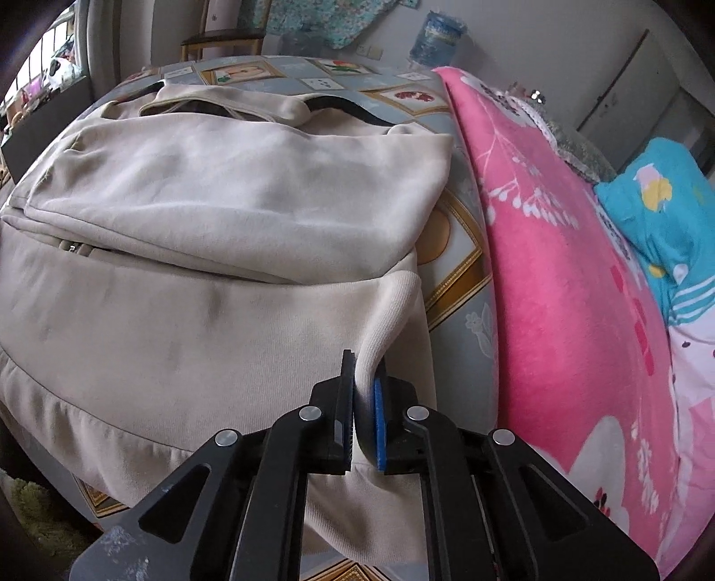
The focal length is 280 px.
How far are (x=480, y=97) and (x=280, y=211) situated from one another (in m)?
0.494

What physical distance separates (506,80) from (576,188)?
1.663 metres

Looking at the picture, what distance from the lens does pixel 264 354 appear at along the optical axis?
4.67 inches

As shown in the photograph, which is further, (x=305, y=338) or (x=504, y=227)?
(x=504, y=227)

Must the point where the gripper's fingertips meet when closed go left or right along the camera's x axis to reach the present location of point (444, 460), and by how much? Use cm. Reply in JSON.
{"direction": "right", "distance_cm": 1.9}

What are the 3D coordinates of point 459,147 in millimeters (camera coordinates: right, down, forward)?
(109, -170, 272)

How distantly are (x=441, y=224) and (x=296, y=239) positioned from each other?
11.3cm

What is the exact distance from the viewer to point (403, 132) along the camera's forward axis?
0.749 feet

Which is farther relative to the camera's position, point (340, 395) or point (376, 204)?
point (376, 204)

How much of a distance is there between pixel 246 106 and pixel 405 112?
0.200m

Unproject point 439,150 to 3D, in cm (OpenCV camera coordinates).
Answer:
(6.5, -12.7, 21.3)

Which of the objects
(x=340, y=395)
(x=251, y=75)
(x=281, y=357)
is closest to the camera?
(x=340, y=395)

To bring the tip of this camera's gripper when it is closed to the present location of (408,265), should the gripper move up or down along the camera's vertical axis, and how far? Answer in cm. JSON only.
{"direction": "up", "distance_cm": 5.3}

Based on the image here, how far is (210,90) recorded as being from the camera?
0.184m

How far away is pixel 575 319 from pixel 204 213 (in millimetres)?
267

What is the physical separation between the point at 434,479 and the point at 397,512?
62mm

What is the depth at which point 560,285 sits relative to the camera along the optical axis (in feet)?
0.624

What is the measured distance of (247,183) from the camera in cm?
15.7

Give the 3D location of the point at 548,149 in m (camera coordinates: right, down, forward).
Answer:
(0.387, -0.309, 0.427)

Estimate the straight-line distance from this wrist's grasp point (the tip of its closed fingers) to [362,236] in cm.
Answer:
7.2

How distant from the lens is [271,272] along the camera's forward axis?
13.2 cm

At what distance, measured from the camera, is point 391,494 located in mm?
95

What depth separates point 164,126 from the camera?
0.172m

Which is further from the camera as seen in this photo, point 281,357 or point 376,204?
point 376,204

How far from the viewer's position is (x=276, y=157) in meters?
0.172

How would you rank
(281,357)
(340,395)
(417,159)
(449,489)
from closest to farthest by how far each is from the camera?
(449,489), (340,395), (281,357), (417,159)

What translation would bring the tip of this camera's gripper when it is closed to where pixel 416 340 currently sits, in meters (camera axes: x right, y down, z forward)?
(0.024, -0.014, 0.002)
